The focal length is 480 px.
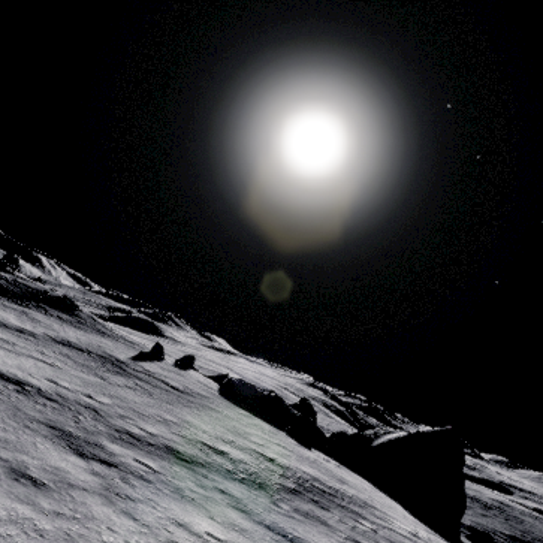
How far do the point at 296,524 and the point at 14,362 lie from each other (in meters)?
13.2

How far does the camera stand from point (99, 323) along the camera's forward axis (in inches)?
1883

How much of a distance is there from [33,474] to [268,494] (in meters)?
8.03

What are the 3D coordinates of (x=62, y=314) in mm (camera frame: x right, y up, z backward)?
(-18757, -4216, -42360)

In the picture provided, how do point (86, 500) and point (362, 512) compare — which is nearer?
point (86, 500)

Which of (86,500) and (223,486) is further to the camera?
(223,486)

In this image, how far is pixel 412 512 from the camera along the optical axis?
2633cm

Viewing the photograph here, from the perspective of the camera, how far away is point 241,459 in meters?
18.3

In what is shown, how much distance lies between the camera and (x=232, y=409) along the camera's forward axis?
31.1 metres

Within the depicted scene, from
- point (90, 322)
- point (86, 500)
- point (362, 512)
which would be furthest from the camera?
point (90, 322)

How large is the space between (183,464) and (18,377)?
23.6 feet

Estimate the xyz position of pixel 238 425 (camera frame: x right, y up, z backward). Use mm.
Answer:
(-1851, -8739, -25732)

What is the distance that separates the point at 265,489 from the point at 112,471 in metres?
5.97

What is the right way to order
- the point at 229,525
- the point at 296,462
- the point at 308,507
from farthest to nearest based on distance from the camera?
the point at 296,462
the point at 308,507
the point at 229,525

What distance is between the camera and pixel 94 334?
39.5 m

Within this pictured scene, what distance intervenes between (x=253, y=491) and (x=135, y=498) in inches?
213

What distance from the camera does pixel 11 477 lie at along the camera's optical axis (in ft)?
28.6

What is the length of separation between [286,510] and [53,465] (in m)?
7.18

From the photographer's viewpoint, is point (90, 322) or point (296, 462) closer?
point (296, 462)

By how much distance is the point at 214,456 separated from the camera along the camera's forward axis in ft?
55.6

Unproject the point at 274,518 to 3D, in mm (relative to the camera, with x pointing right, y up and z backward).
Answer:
(75, -7027, -12748)

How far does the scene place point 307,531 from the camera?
41.7 ft

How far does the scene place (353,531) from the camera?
14.7 metres
